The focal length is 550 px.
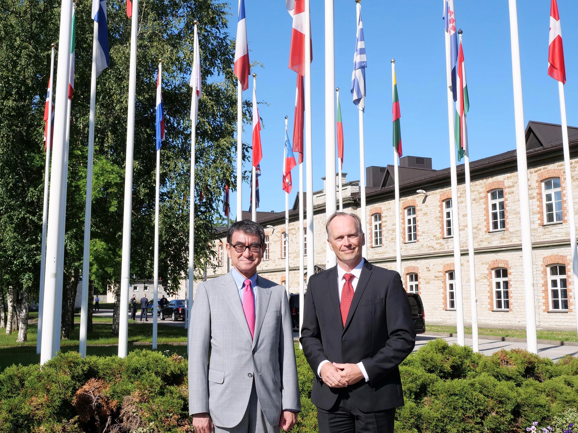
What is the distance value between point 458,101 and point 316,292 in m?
10.3

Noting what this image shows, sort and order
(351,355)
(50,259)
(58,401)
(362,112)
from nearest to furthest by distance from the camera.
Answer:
1. (351,355)
2. (58,401)
3. (50,259)
4. (362,112)

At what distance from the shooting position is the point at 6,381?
19.3ft

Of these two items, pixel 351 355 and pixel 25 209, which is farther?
pixel 25 209

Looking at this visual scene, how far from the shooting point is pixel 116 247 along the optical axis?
20.6 m

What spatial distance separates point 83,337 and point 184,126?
1350 centimetres

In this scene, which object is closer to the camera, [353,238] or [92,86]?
[353,238]

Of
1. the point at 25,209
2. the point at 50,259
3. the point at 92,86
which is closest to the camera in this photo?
the point at 50,259

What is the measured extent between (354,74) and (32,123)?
48.7ft

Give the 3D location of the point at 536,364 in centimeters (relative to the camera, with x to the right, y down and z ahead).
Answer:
(344, 206, 766)

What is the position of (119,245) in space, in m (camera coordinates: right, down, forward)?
(-6.48, 1.10, 21.25)

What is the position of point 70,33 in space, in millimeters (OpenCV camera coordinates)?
(-3435, -2893, 8759)

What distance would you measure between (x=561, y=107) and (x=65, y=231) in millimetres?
16343

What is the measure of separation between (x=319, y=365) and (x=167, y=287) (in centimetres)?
2233

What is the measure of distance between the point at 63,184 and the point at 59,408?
16.2ft

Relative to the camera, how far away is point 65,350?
17.6 metres

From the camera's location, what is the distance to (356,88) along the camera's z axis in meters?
11.7

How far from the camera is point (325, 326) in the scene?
361 cm

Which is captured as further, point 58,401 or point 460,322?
point 460,322

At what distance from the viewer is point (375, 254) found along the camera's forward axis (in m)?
36.4

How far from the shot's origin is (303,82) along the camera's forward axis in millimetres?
10889

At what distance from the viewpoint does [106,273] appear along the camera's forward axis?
1945 cm

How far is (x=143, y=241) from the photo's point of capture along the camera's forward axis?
74.0 feet
